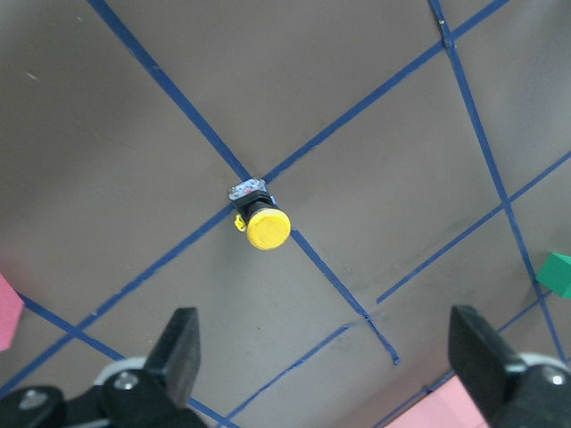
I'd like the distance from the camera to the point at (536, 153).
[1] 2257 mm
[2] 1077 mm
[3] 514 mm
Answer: [3] 514 mm
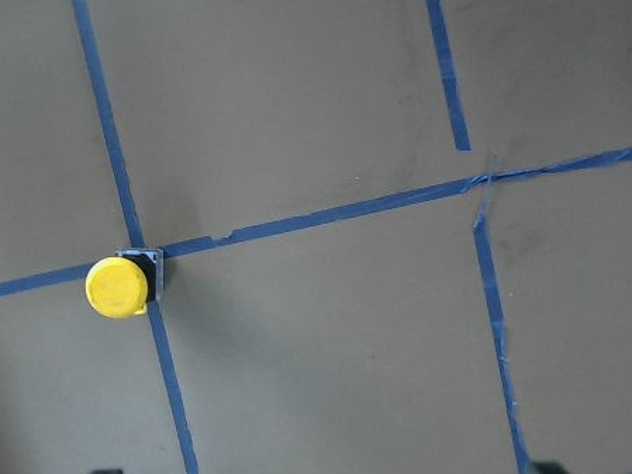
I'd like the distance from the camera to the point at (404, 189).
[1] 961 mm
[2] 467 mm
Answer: [2] 467 mm
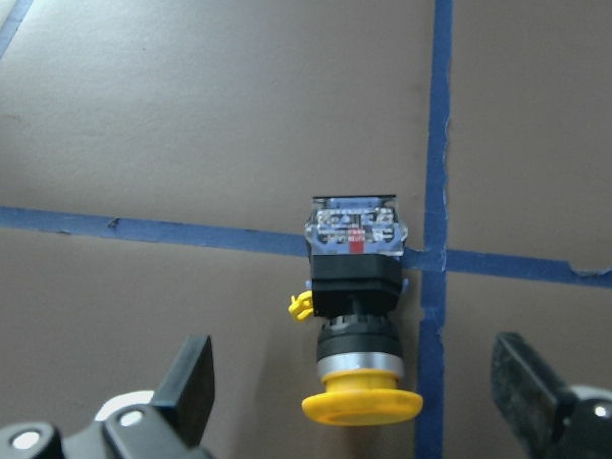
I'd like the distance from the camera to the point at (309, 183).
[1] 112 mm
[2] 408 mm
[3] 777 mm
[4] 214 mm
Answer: [4] 214 mm
